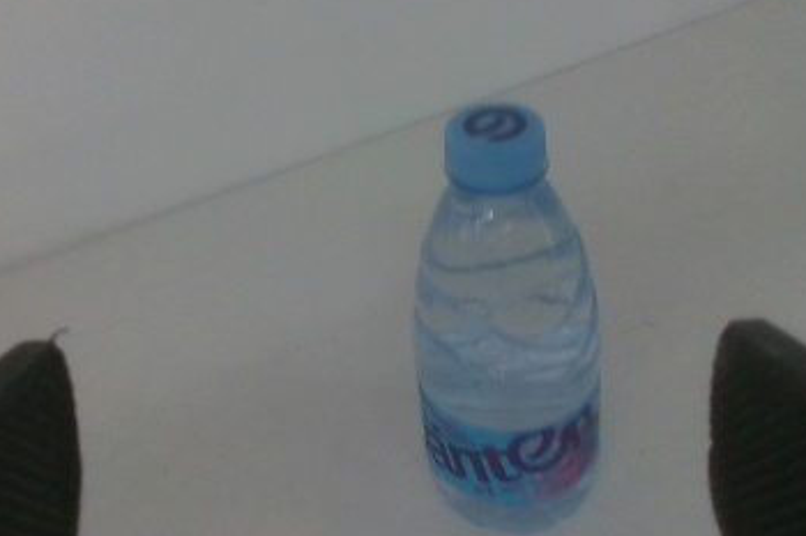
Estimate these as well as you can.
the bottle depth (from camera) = 33.2 centimetres
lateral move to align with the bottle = right: 4.3 centimetres
